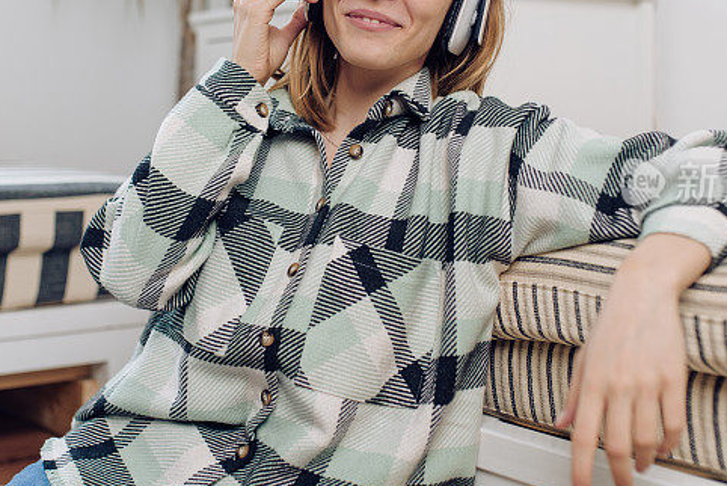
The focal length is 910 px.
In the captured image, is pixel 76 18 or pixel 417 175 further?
pixel 76 18

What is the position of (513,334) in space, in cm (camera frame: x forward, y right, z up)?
(76, 12, -8)

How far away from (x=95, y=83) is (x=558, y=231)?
226 cm

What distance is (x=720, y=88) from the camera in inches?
70.1

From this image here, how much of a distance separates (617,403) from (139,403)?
42 centimetres

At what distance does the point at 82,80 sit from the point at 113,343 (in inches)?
53.8

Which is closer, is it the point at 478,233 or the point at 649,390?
the point at 649,390

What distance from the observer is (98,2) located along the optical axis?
2.71 metres

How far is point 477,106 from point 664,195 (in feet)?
0.68

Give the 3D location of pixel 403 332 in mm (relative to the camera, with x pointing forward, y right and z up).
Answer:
(750, 33, -73)

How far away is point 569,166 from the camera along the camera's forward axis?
761 mm

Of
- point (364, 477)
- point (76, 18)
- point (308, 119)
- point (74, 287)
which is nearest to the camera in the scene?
point (364, 477)

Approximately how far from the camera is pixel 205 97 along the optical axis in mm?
825

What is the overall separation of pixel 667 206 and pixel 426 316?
0.21m

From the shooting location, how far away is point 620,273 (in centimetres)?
65

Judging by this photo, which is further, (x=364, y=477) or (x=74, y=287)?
(x=74, y=287)

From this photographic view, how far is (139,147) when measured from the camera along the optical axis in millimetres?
2869

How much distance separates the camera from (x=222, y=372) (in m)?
0.79

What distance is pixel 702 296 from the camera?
630mm

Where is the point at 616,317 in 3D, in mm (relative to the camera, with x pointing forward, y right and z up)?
(627, 173, -51)

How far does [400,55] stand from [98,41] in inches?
82.9

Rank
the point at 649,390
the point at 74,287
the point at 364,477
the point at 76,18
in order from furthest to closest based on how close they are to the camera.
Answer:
1. the point at 76,18
2. the point at 74,287
3. the point at 364,477
4. the point at 649,390

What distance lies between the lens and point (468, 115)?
0.83 m
